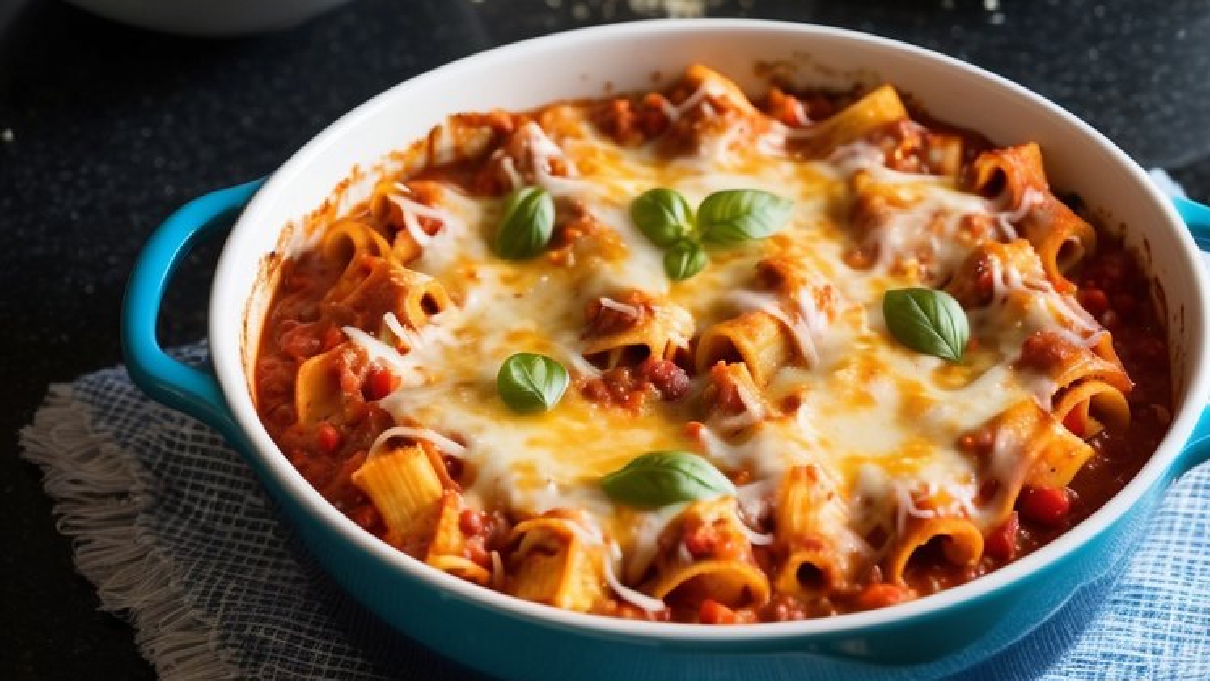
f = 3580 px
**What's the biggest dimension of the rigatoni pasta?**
26.0 cm.

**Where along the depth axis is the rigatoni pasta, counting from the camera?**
102.6 cm.

